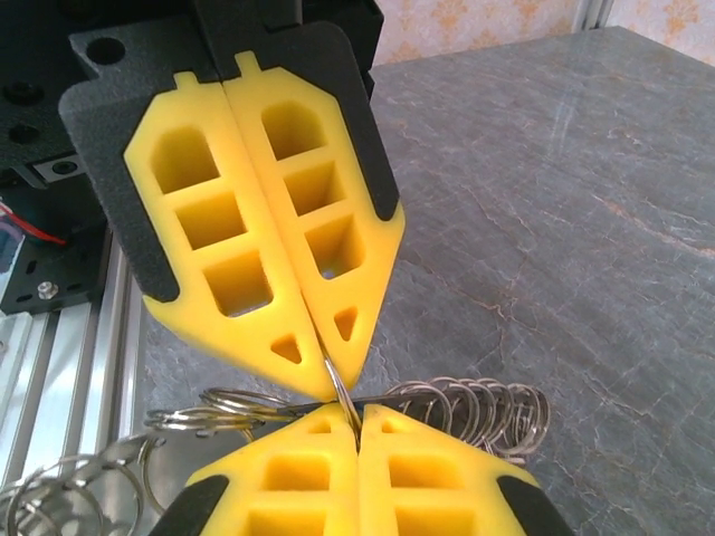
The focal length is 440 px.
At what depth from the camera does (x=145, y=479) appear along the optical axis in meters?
0.231

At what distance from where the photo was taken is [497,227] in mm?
367

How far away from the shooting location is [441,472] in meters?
0.071

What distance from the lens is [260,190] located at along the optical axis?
8.0 cm

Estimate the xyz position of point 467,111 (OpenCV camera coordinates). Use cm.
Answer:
(12.4, -18.0, 51.0)

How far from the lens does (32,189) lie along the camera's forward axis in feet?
1.070

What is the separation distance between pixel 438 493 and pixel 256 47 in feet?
0.266

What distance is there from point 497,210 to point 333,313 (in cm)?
32.7

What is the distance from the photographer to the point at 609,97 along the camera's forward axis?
520mm

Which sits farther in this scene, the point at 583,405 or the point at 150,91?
the point at 583,405

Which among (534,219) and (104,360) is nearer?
(104,360)

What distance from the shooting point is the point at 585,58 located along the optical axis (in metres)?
0.603

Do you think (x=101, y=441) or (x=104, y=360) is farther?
(x=104, y=360)

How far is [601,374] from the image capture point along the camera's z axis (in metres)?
0.268

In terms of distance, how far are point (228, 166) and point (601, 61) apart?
674mm

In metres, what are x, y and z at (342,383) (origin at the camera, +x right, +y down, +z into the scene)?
(-0.004, 0.023, 0.084)

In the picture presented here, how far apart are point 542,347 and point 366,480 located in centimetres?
25.1
